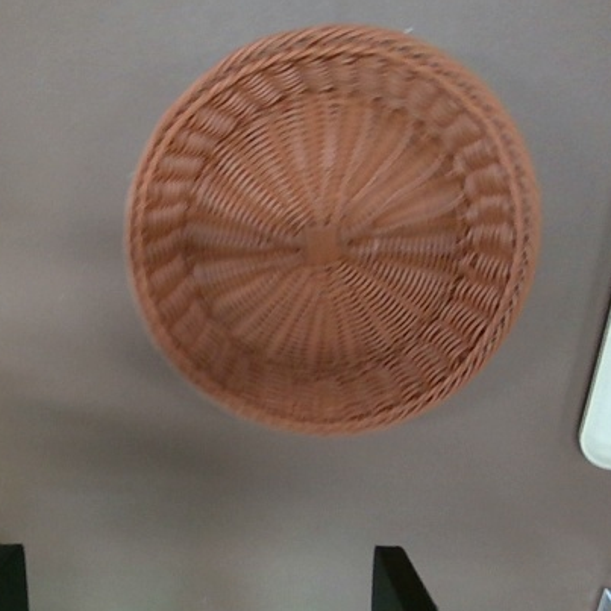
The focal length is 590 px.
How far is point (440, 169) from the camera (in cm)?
42.7
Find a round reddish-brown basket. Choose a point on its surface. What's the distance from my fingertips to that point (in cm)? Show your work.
Where the fingertips would meet: pixel (204, 554), depth ≈ 16.3 cm
Round reddish-brown basket: pixel (332, 220), depth ≈ 45.2 cm
Forward = object depth − fingertip depth = 45.2 − 16.3 = 28.9 cm
Right of the fingertips ≈ 7.7 cm
Down from the fingertips ≈ -16.4 cm
Straight-line distance = √(forward² + right² + down²) = √(28.9² + 7.7² + (-16.4)²) = 34.1 cm
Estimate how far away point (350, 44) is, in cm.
36.3
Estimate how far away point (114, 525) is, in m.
0.611
